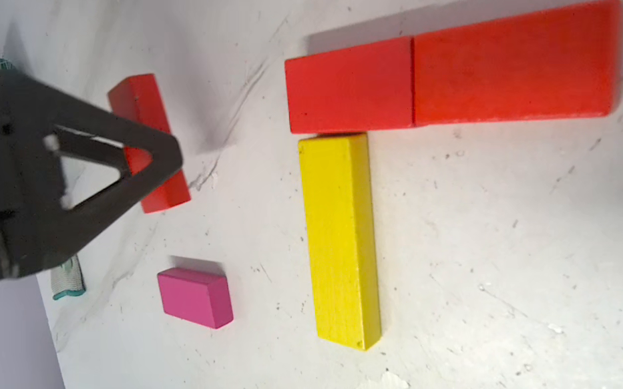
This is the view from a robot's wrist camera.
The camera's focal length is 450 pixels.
Is the spot at (423,141) less than 9.8 centimetres away from where the picture was taken?
Answer: Nope
Between the spot at (129,205) and the spot at (208,301), which is at greater depth?
Answer: The spot at (208,301)
Not the pixel distance, the real one: how far is the spot at (301,67) from the spot at (593,250)?
Answer: 12.6 centimetres
The spot at (338,15) and the spot at (593,250): which one is nearer to the camera?
Answer: The spot at (593,250)
What's the z-distance of the spot at (355,121) from the camera?
Answer: 18.0 centimetres
Check: the spot at (301,67) nearer than 48 centimetres to camera?
Answer: Yep
